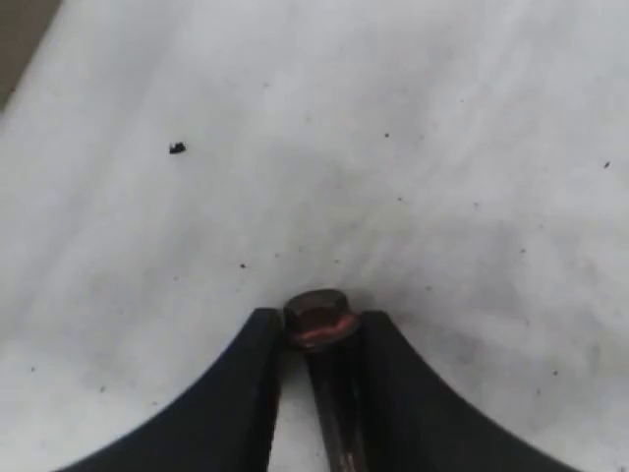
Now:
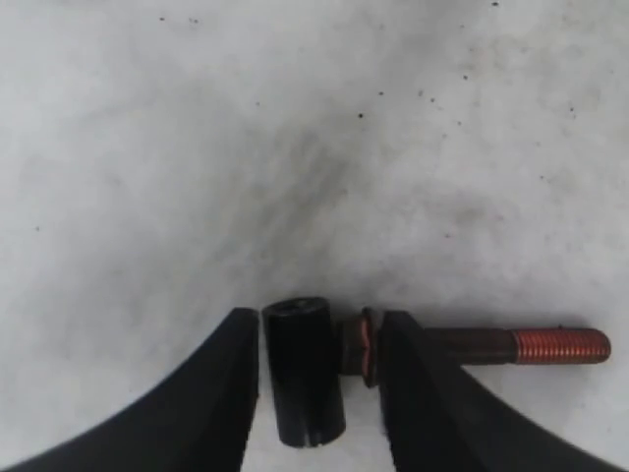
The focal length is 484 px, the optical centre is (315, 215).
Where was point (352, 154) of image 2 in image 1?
out of view
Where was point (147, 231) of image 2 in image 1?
out of view
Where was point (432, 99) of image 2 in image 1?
out of view
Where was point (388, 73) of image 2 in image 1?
out of view
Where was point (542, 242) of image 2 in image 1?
out of view
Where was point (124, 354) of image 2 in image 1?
out of view
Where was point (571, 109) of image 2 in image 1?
out of view
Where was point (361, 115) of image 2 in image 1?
out of view
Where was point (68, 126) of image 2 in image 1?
out of view
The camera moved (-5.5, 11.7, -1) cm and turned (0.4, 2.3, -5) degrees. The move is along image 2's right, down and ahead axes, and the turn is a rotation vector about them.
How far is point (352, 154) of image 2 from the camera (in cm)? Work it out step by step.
In image 1: out of view, so can't triangulate
Estimated depth ≈ 13.7 cm
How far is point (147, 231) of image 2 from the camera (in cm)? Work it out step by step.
In image 1: out of view, so can't triangulate
Estimated depth ≈ 13.4 cm
